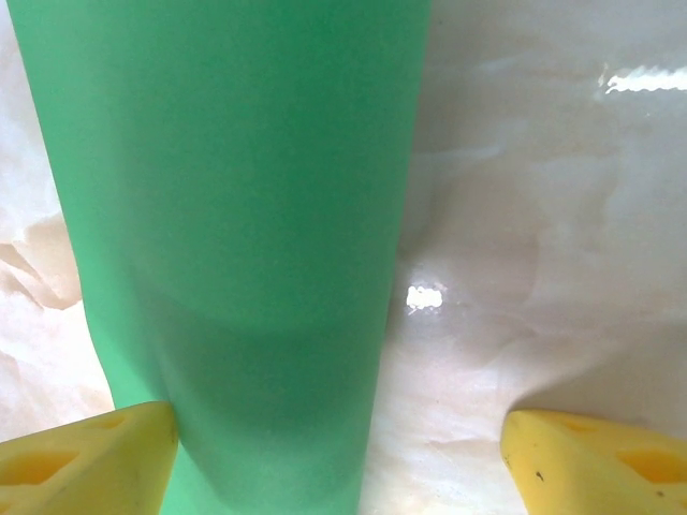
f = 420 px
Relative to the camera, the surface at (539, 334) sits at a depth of 3 in.
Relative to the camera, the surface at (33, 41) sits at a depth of 3 in.
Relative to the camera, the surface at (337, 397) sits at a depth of 3 in.
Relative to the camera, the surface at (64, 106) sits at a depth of 3 in.
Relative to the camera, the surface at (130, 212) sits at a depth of 3 in.
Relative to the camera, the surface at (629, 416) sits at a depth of 3 in.
